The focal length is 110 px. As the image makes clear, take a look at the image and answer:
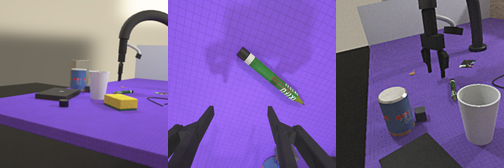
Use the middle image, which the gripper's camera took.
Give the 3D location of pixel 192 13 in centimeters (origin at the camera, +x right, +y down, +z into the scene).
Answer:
(-8.0, -9.5, 14.5)

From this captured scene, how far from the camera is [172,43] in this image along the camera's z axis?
157 millimetres

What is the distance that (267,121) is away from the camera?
8.44 inches

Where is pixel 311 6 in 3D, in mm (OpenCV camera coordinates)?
(80, -104, 149)

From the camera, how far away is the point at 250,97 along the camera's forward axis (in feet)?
0.638

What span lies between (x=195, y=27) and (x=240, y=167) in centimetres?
30.5

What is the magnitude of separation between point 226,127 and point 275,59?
6.34 inches

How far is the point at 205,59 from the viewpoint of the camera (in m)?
0.167

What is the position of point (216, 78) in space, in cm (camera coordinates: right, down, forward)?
(-6.0, -0.9, 17.9)

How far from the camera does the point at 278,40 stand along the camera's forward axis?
16.2cm

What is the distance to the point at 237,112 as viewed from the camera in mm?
204

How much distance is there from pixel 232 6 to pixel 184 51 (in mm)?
95

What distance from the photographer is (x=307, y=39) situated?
16.4 cm

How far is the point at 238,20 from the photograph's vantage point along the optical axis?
150 mm

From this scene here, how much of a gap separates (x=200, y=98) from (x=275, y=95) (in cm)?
13.4

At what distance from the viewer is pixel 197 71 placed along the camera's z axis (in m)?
0.173

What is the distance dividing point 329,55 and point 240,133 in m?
0.212
